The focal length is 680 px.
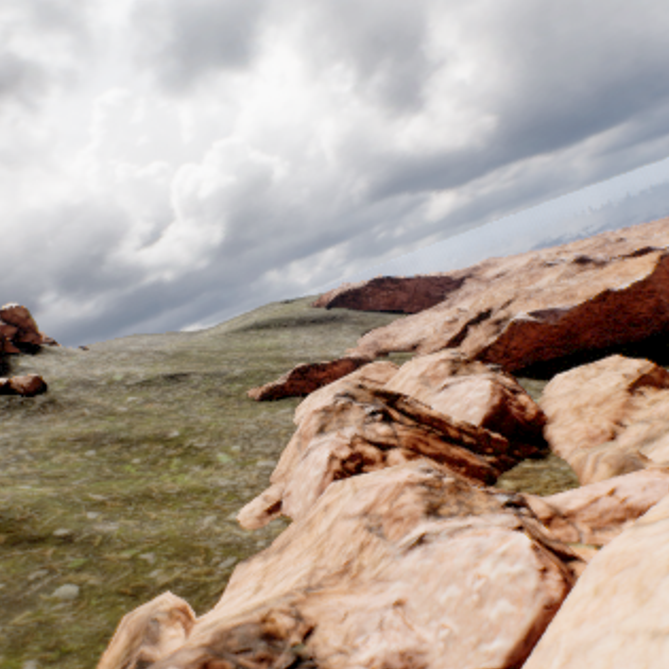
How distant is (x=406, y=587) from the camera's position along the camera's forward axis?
24377mm

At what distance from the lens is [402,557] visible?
85.0ft

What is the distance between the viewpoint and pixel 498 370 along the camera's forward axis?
58.0 meters

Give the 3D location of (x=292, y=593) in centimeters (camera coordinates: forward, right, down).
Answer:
(2619, -174, 1023)

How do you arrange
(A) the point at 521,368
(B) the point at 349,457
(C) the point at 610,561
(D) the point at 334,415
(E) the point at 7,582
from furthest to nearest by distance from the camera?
(A) the point at 521,368 → (D) the point at 334,415 → (B) the point at 349,457 → (E) the point at 7,582 → (C) the point at 610,561

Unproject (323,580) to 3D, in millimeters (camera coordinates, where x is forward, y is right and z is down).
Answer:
(26958, -506, 9971)

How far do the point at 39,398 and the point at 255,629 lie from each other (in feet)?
174

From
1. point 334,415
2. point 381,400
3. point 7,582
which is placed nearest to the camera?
point 7,582

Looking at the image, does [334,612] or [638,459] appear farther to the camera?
[638,459]

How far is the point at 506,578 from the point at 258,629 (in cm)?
880

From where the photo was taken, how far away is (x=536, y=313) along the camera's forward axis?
74243mm

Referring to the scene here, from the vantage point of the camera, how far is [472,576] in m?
22.9

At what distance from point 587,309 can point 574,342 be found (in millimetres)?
3998

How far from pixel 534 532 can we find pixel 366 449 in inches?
610

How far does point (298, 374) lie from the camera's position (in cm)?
7328

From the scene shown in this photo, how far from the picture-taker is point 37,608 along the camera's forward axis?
1177 inches

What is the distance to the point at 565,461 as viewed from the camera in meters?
47.2

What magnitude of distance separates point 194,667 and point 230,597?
9.38 meters

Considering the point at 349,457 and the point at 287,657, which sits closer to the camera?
the point at 287,657

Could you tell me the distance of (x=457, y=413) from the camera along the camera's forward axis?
5277 cm

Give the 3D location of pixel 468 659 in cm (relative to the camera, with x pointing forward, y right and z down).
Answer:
(2104, 407, 1012)

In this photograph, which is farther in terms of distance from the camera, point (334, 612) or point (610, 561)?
point (334, 612)

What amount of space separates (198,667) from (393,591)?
743 centimetres
